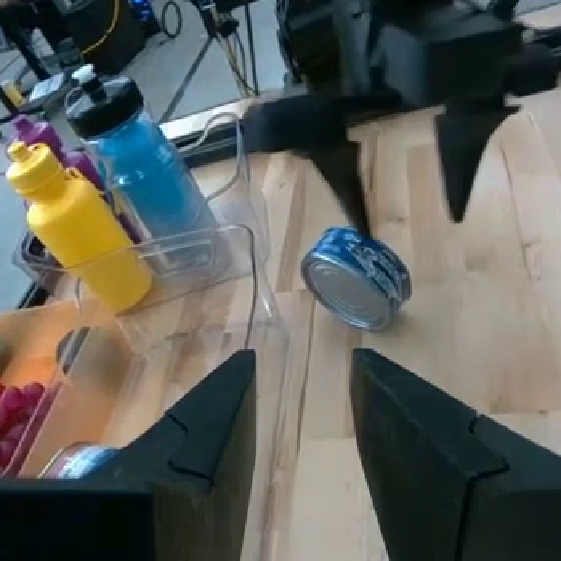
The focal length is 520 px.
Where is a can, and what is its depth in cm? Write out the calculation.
Location: (356, 274)
Opposite edges: (314, 246), (397, 307)
Size in pixels = sqrt((397 - 314)**2 + (307 - 246)**2) = 103 px
True size ~ 7.5 cm
Depth = focal length * true size / size in pixels = 520 * 7.5 / 103 = 37.9 cm
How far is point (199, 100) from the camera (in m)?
3.495
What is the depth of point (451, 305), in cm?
41.4
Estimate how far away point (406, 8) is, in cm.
28.4
